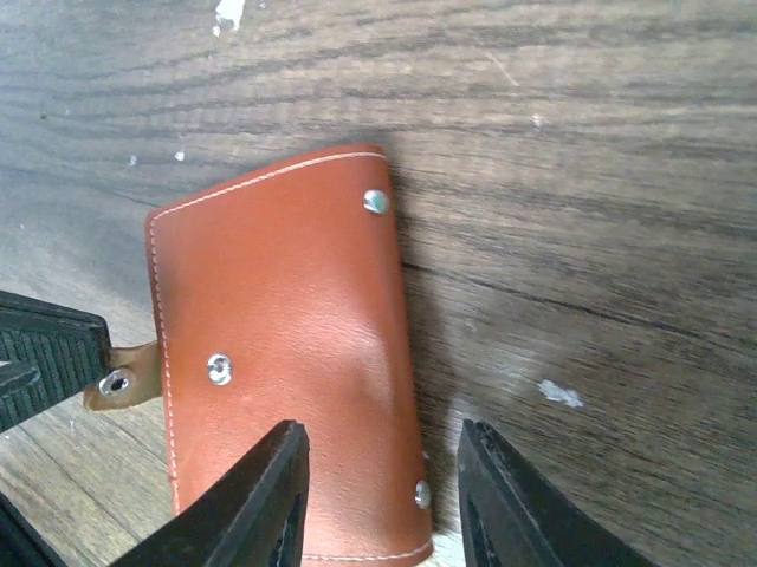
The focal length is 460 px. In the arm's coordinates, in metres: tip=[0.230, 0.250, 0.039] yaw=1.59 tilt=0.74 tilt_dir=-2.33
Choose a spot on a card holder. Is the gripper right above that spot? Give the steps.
Card holder: pixel (277, 272)
Where the gripper would land: (426, 430)
Offset right in the image ≈ -0.036 m
Offset up in the image ≈ 0.039 m
Image right, in the arm's axes = (cos(yaw), sin(yaw)) = (cos(1.59), sin(1.59)) = (-0.019, 1.000)
Image up, in the arm's axes = (-sin(yaw), cos(yaw)) = (-1.000, -0.019)
Move = offset right × image right + offset up × image up = -0.036 × (-0.019, 1.000) + 0.039 × (-1.000, -0.019) = (-0.038, -0.037) m
Target = tip + move = (0.230, 0.250) + (-0.038, -0.037) = (0.192, 0.213) m
Distance to move = √((-0.038)² + (-0.037)²) = 0.053 m
Lined up (within 0.02 m)? 0.053 ≥ 0.02, so no
